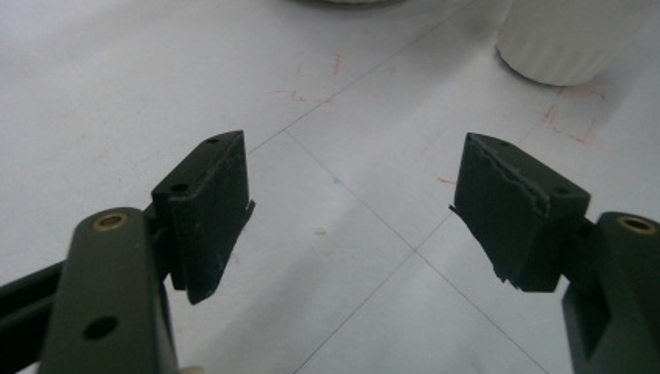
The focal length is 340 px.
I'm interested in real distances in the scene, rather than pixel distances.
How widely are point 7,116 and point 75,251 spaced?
0.587 ft

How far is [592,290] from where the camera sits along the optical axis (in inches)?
2.59

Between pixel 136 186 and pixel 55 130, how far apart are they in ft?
0.205

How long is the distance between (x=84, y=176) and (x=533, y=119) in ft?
0.787

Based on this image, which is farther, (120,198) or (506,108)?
(506,108)

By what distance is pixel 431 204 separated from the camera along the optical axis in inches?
6.40

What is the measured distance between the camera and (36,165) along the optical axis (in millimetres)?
167

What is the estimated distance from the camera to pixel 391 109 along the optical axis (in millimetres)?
192

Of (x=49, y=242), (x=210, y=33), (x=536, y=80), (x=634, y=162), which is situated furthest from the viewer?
(x=210, y=33)

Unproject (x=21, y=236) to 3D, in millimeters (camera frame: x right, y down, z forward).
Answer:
(-137, 22, 149)

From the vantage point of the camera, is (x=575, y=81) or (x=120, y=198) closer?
(x=120, y=198)

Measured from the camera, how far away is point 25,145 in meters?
0.173

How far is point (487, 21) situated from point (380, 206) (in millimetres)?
169

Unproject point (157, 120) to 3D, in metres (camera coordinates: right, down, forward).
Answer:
(-0.094, -0.036, 0.184)

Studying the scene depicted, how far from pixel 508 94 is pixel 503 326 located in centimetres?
13.4

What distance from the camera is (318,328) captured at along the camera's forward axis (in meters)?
0.133

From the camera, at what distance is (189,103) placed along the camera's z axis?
0.625ft

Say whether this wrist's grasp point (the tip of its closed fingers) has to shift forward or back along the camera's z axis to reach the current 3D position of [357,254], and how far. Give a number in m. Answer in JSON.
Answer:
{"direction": "forward", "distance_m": 0.041}

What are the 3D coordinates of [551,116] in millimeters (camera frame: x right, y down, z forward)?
(127, -41, 193)

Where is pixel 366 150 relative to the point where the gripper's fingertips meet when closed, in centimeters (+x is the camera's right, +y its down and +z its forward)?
(1.4, -1.5, 7.0)

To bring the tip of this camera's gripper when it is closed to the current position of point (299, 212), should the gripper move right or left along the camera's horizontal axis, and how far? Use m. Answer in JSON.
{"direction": "left", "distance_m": 0.019}

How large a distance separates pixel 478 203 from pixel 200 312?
11.2cm

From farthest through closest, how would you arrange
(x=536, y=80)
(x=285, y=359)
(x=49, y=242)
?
(x=536, y=80) > (x=49, y=242) > (x=285, y=359)

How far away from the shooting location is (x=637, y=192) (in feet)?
0.548

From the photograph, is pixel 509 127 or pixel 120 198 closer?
pixel 120 198

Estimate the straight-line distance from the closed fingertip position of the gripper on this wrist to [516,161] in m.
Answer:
0.048

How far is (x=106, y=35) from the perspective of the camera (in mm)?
219
